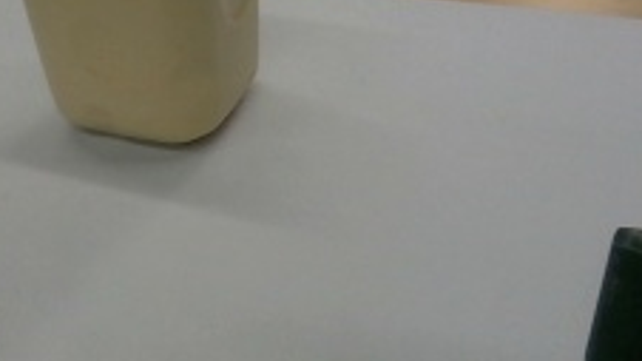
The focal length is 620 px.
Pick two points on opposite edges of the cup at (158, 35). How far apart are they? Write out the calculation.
True size ≈ 9.6 cm
Edges: (35, 35), (257, 35)
Size in the image = 257 - 35 = 222 px
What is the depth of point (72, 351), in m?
0.199
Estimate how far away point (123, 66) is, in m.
0.252
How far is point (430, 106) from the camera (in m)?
0.298
